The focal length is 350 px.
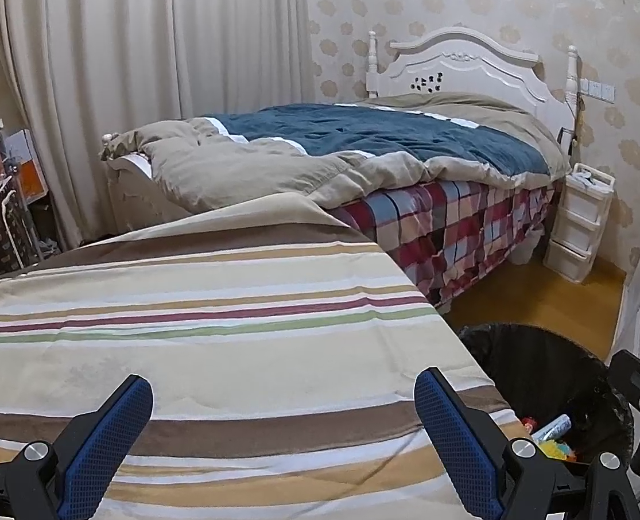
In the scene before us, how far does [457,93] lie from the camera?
1.888m

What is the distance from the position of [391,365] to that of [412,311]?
0.245 ft

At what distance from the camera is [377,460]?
0.625 feet

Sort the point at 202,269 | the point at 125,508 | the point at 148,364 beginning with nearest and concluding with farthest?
1. the point at 125,508
2. the point at 148,364
3. the point at 202,269

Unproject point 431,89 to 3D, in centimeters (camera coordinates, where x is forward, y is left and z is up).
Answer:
(217.3, -80.4, 118.4)

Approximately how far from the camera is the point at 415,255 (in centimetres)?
76.5

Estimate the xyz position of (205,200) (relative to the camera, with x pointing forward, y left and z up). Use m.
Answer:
(0.579, 0.195, 0.104)

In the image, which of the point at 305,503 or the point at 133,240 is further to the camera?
the point at 133,240

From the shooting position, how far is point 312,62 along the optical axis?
2.424 metres

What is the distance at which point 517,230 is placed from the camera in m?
1.257

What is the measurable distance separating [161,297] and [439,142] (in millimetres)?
877

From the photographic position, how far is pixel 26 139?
116.9 cm

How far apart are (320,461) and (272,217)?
314 millimetres

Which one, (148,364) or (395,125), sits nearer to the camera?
(148,364)

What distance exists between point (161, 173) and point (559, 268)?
190.2 centimetres

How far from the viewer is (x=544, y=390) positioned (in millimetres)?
392

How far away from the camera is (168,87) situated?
1722 mm

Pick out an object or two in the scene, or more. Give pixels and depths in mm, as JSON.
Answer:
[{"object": "striped cloth", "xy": [163, 354], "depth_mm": 265}, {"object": "long pale curtain", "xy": [140, 68], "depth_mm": 1580}]
